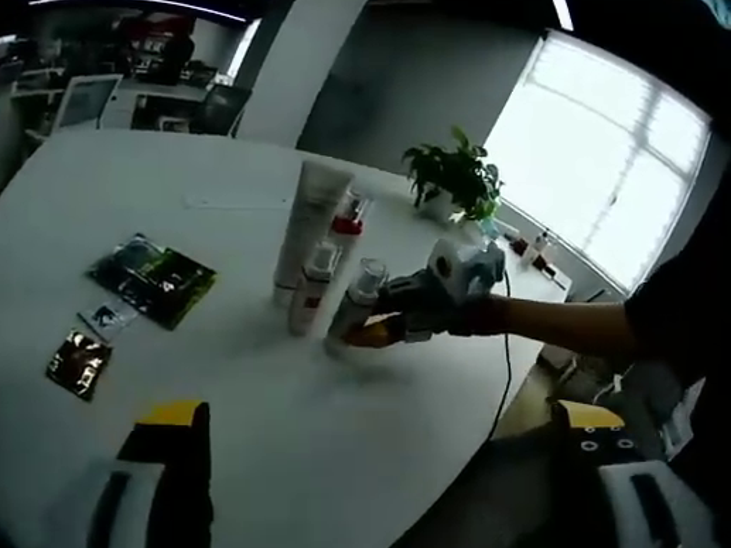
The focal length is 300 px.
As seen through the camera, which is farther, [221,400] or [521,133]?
[521,133]

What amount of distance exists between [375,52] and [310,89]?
1072 mm

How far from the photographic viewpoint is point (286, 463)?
20.8 cm

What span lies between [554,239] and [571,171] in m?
0.598

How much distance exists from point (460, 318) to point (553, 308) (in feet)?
0.475

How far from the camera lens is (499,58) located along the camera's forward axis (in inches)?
80.52

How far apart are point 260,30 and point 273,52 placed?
55.2cm

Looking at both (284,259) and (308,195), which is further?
(284,259)

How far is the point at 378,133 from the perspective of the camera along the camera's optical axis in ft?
9.919

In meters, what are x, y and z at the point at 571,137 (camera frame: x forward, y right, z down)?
(1.840, 1.685, -1.136)

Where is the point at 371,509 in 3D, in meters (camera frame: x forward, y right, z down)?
(0.197, 0.001, 0.201)

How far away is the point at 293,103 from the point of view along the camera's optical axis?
8.645 feet

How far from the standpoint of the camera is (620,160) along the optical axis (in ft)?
5.201

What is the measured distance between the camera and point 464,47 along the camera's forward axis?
2.235 metres

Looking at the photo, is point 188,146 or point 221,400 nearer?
point 221,400

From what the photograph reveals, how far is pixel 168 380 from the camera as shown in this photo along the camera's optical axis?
0.218m

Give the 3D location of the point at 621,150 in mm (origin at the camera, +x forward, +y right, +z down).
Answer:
(1557, 2011, -993)

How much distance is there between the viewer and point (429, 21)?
94.63 inches

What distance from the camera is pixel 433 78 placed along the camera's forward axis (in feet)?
8.256

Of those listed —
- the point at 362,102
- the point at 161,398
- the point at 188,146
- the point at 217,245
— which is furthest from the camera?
the point at 362,102

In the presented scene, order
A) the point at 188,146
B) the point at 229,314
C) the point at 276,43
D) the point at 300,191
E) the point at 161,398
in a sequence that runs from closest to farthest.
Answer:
the point at 161,398, the point at 300,191, the point at 229,314, the point at 188,146, the point at 276,43

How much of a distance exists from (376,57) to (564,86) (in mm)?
2191

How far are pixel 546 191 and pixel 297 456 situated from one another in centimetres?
257.0
